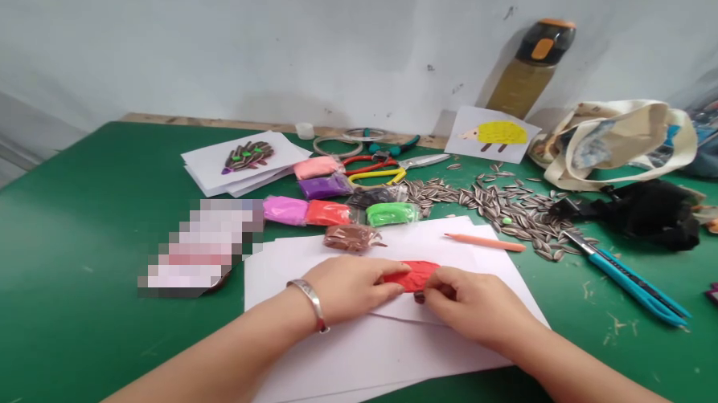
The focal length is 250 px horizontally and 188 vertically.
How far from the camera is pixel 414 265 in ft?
0.95

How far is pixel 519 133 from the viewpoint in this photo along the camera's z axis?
1.426 feet

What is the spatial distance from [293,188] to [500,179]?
348mm

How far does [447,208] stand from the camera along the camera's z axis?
1.211 ft

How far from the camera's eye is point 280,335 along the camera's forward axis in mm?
172

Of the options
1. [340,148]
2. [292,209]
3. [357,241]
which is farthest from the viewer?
[340,148]

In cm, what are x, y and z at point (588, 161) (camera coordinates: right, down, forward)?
(38.6, -9.2, 38.3)

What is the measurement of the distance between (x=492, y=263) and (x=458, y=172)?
225 mm

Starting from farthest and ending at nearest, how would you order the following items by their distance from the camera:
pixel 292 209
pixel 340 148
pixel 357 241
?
pixel 340 148 → pixel 292 209 → pixel 357 241

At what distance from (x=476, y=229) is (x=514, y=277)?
0.10 metres

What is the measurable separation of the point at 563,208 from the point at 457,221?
6.11 inches

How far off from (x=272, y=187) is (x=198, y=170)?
0.10 meters

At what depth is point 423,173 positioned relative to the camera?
43.2 centimetres

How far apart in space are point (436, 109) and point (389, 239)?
0.36 meters

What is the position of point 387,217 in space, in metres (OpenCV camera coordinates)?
(0.038, 0.028, 0.328)

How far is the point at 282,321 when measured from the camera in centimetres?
17.7

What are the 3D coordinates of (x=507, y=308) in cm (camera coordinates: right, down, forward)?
(12.1, 11.7, 17.8)

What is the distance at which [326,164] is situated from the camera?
0.43 m

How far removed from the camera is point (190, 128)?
21.75 inches

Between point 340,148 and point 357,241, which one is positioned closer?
point 357,241

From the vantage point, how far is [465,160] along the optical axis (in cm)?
45.9

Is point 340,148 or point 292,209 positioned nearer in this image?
point 292,209
